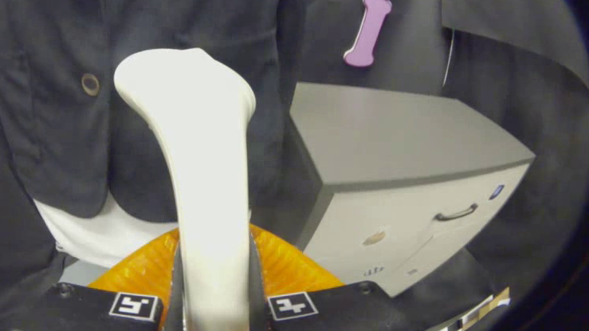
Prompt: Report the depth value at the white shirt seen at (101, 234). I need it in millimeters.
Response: 292

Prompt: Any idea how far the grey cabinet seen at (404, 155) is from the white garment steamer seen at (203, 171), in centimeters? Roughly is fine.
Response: 26

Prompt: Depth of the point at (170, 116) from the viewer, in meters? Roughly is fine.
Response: 0.12

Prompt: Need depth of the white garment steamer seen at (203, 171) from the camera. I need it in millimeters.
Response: 117

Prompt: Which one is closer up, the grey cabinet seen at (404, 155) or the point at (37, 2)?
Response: point at (37, 2)

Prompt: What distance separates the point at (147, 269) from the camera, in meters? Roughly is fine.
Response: 0.09

